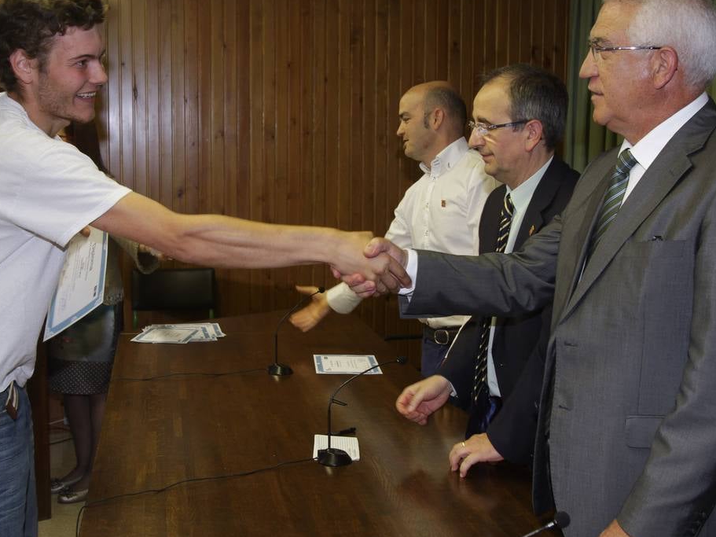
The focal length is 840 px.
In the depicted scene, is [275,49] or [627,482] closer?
[627,482]

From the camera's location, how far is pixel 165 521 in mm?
1595

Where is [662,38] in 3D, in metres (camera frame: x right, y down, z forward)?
(0.56, -0.42, 1.57)

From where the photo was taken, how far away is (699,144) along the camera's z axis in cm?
151

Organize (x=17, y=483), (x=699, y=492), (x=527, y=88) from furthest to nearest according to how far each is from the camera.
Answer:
1. (x=527, y=88)
2. (x=17, y=483)
3. (x=699, y=492)

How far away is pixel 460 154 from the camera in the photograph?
3736 mm

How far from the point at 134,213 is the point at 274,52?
379cm

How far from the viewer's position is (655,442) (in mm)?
1418

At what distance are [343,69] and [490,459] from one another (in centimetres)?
391

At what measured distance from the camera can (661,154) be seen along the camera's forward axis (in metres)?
1.54

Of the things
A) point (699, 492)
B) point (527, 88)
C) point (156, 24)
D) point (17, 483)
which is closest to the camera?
point (699, 492)

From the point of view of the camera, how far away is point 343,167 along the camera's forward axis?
5438mm

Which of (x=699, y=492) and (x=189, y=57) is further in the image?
(x=189, y=57)

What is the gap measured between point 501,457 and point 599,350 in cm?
45

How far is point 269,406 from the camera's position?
2.40 meters

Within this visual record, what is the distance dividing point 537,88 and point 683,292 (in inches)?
52.9

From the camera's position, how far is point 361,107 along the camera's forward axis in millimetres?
5395

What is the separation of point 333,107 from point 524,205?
9.59ft

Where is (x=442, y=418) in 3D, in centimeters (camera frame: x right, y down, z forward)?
(23, 40, 227)

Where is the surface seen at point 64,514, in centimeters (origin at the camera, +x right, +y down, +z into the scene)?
(-141, 118, 397)

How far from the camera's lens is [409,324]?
5.75 meters

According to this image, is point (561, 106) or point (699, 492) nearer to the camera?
point (699, 492)

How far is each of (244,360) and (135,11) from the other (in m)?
2.99
